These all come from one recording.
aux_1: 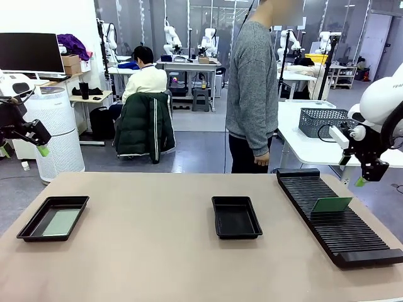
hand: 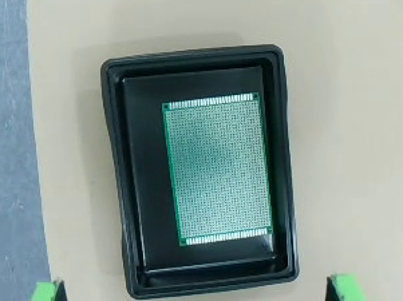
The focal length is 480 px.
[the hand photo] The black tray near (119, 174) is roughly 5.2 inches across.
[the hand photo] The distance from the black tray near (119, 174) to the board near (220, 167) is 3.3 inches.
